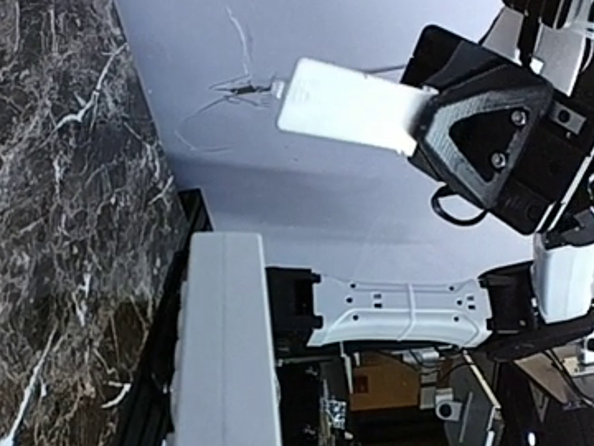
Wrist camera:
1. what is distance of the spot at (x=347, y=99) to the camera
About 17.8 centimetres.
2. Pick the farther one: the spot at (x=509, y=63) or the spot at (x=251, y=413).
The spot at (x=509, y=63).
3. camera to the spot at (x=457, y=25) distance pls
About 62.2 centimetres.
